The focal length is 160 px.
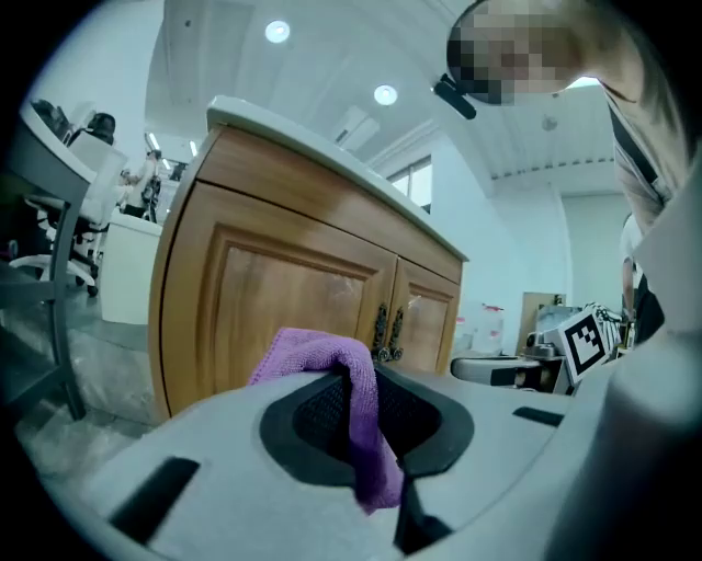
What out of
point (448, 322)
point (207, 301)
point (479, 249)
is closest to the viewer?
point (207, 301)

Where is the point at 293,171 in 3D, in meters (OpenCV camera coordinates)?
(-0.068, -0.119, 0.156)

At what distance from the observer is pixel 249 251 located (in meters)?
0.145

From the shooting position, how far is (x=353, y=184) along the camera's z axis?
0.657 feet

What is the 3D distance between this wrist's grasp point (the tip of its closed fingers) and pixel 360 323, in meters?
0.114

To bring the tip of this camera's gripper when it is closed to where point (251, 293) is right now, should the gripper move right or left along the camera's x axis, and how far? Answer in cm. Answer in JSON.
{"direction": "left", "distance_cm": 11.1}

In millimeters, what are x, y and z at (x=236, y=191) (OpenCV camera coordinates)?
(-113, -86, 127)

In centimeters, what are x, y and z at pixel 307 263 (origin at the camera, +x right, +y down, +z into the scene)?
(-5.3, -1.9, 18.0)

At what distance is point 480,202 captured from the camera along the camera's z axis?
238.4 cm

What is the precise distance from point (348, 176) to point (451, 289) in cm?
35.5

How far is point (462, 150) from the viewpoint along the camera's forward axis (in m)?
1.601

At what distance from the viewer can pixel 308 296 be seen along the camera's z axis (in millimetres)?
184

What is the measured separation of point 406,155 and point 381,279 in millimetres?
5557

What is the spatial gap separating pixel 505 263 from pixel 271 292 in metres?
2.992

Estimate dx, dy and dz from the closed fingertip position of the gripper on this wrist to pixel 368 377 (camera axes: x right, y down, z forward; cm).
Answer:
(-0.2, -0.5, -3.4)

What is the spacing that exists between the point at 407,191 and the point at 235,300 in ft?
17.061

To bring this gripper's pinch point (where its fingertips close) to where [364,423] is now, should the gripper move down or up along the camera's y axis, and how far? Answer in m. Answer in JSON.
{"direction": "down", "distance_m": 0.026}

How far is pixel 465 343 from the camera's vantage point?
166.7 centimetres

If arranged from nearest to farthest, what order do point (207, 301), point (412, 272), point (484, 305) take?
point (207, 301) → point (412, 272) → point (484, 305)

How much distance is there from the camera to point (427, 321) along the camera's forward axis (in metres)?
0.334

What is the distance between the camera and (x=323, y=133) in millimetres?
4474

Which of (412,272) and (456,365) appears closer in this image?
(456,365)

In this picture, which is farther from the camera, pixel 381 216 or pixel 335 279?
pixel 381 216

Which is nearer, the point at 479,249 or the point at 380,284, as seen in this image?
the point at 380,284

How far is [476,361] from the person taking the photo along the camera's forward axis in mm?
173

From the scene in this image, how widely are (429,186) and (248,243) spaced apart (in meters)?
4.743

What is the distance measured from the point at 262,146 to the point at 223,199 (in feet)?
0.235
